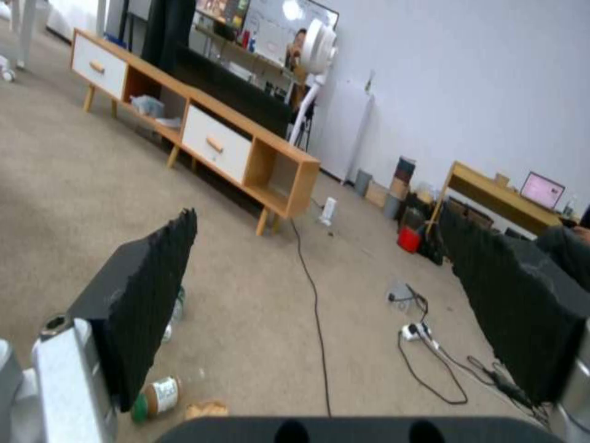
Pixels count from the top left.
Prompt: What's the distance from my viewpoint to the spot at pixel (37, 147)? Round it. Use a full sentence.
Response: The camera is separated from the spot at pixel (37, 147) by 1.3 metres.

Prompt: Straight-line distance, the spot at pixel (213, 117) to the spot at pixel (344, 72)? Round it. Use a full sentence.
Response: The spot at pixel (213, 117) and the spot at pixel (344, 72) are 3.2 metres apart.

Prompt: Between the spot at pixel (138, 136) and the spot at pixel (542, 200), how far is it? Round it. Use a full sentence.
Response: From the spot at pixel (542, 200) to the spot at pixel (138, 136) it is 3.6 metres.

